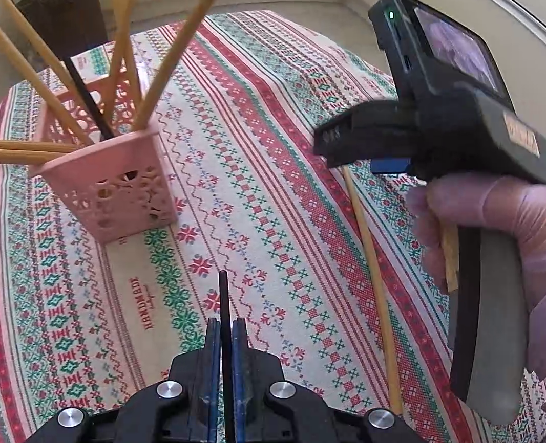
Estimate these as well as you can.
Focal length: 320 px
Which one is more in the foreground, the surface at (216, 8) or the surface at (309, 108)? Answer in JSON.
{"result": "surface at (309, 108)"}
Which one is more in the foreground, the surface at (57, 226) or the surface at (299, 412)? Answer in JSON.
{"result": "surface at (299, 412)"}
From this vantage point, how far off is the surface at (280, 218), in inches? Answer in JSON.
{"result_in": 9.6}
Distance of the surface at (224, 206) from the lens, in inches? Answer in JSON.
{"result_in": 9.7}
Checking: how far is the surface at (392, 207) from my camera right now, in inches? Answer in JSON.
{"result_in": 10.3}
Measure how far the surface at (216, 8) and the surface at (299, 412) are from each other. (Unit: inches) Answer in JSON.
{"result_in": 49.5}
